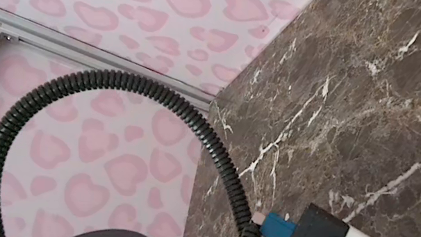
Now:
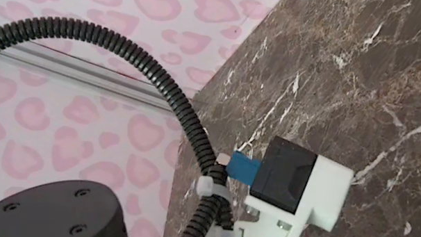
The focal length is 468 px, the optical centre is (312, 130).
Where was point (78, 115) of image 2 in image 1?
[105, 107]
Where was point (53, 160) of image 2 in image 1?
[80, 152]
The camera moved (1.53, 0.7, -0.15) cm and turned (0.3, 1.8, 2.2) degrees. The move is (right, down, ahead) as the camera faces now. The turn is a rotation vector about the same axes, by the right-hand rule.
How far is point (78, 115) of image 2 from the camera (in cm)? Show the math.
Match in image 1: (105, 107)
Lens distortion: small
Corrected for the turn = (105, 107) rotated by (-0.3, -1.8, -2.2) degrees = (87, 117)
Parallax in x = 87 - 78 = 9 px, too small to triangulate
Depth by eye: about 87.0 cm
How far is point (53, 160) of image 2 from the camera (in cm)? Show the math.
Match in image 1: (80, 152)
Lens distortion: small
Corrected for the turn = (80, 152) rotated by (-0.3, -1.8, -2.2) degrees = (62, 164)
Parallax in x = 62 - 53 = 9 px, too small to triangulate
Depth by eye: about 82.3 cm
